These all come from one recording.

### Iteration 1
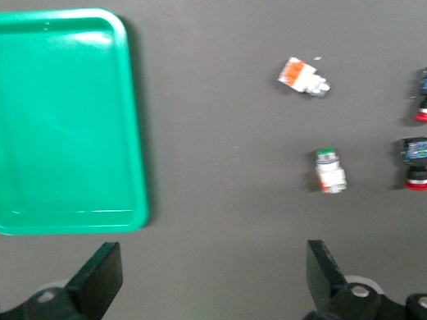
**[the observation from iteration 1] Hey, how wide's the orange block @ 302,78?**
4.0 centimetres


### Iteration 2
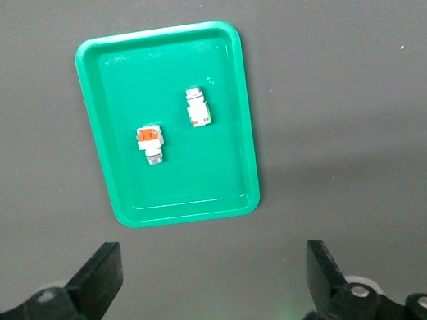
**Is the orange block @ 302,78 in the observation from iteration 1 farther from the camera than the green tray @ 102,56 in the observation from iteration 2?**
no

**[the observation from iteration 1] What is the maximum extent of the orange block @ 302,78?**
6.9 centimetres

